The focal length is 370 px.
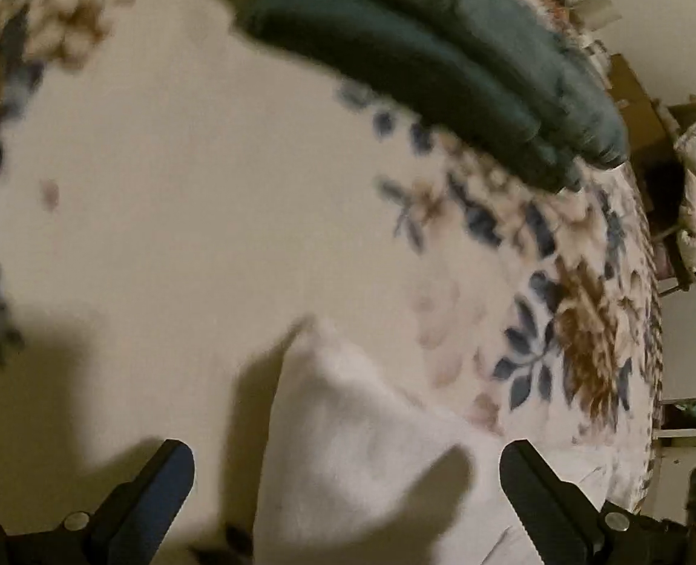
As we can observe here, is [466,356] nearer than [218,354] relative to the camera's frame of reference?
No

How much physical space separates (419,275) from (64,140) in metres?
0.179

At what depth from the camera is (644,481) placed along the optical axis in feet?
1.130

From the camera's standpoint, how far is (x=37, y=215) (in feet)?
0.336

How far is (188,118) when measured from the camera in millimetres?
144

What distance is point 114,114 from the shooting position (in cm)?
12.6

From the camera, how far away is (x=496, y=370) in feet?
0.671

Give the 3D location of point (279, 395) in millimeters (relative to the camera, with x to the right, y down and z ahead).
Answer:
(-25, 41, 130)

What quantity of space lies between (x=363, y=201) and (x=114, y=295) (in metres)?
0.120

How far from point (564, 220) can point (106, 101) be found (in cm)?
35.4

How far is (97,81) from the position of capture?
0.123 m

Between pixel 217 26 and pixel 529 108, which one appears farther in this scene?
pixel 529 108

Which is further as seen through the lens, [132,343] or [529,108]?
[529,108]

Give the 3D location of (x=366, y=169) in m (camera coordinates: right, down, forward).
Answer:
(0.010, -0.059, 0.187)

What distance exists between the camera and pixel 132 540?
60 mm

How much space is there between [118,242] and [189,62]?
3.92 inches

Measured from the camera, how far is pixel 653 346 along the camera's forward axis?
1.319ft

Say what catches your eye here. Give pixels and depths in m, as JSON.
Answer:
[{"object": "folded dark teal garment", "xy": [440, 49], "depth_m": 0.169}, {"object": "floral blanket", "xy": [174, 213], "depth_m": 0.132}]
